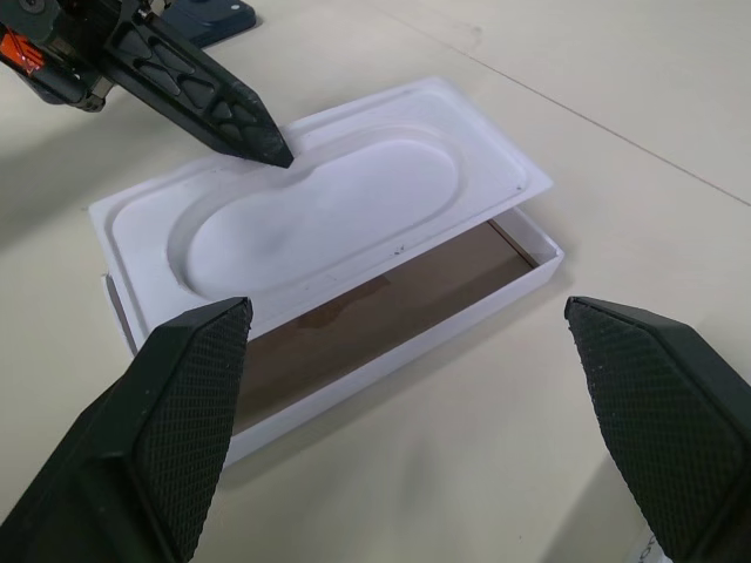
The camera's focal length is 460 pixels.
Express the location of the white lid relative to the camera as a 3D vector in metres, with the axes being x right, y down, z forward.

(0.013, -0.046, 0.188)

